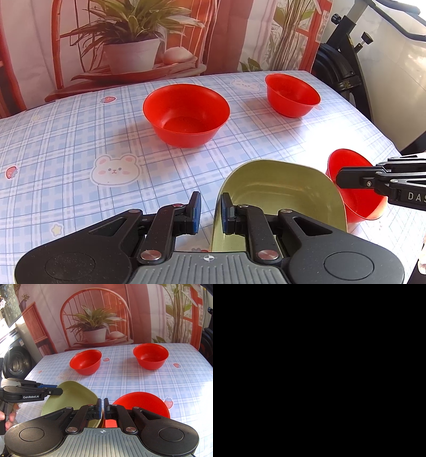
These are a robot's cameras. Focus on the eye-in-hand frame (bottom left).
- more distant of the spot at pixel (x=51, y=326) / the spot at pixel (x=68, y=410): the spot at pixel (x=51, y=326)
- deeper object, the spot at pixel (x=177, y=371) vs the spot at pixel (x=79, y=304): the spot at pixel (x=79, y=304)
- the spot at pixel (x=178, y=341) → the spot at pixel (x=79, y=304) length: 62.0 cm
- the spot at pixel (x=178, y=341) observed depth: 45.3 cm
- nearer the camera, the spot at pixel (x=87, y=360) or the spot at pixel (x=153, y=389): the spot at pixel (x=153, y=389)
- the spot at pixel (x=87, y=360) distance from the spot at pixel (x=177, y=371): 33.1 cm
